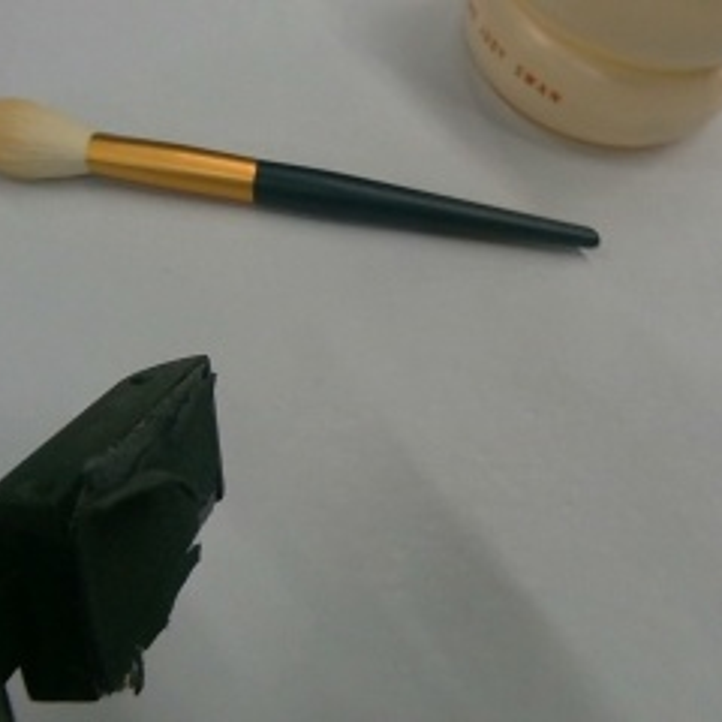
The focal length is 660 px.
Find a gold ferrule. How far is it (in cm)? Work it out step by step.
Position in the image: (188, 169)
Edge pixels: (87, 151), (253, 181)
Span in the image = sqrt((253 - 87)^2 + (181 - 151)^2) = 169 px
Real span ≈ 4.5 cm
Depth = focal length * real span / span in the image = 660 * 4.5 / 169 = 17.6 cm
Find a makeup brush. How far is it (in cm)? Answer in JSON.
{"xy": [19, 136], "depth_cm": 17.6}
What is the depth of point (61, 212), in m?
0.182
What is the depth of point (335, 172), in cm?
19.1
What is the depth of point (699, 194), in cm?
22.8
